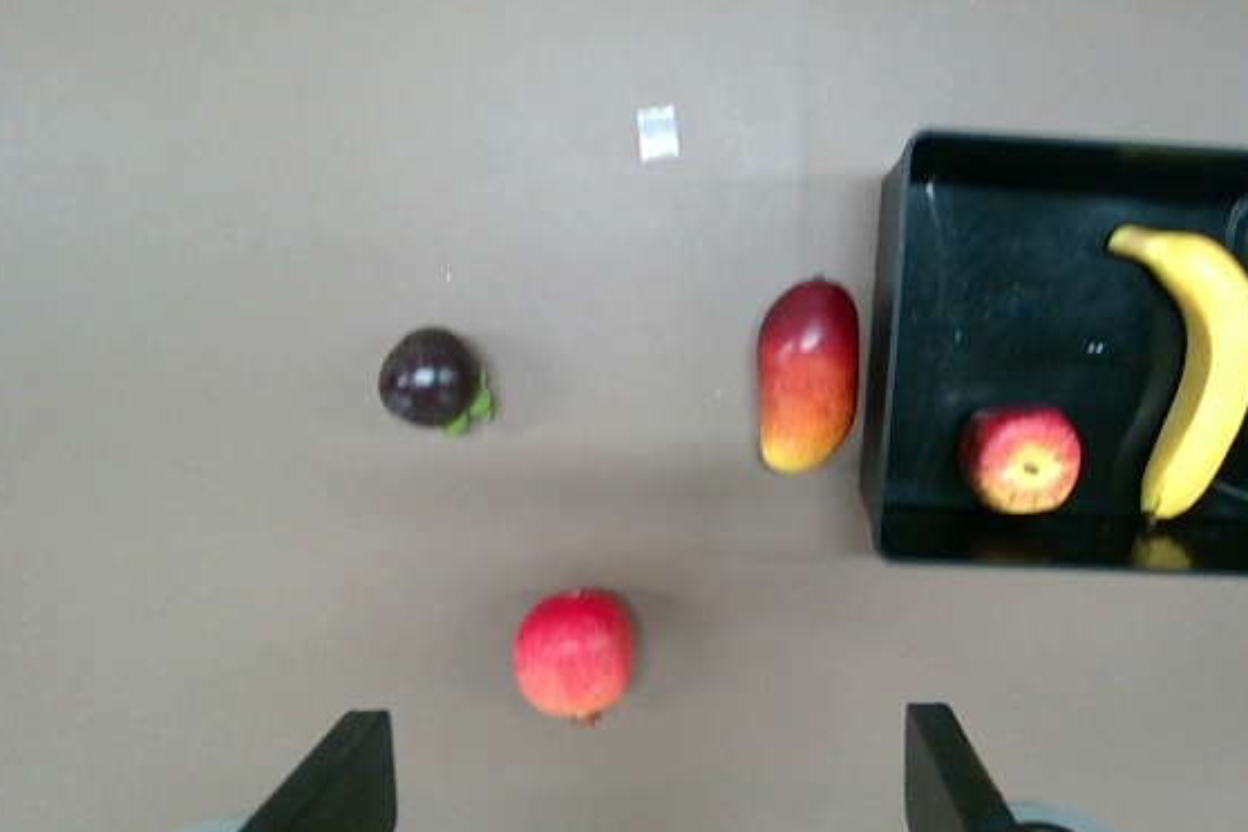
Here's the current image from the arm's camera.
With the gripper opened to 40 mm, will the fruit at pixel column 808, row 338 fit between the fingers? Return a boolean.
False
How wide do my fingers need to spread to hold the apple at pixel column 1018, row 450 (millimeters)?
71 mm.
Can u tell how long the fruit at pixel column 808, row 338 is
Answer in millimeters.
117 mm.
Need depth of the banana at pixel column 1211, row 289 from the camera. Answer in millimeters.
534 mm.
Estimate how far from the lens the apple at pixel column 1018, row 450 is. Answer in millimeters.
522 mm.
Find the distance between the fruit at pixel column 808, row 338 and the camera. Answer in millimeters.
512 mm.
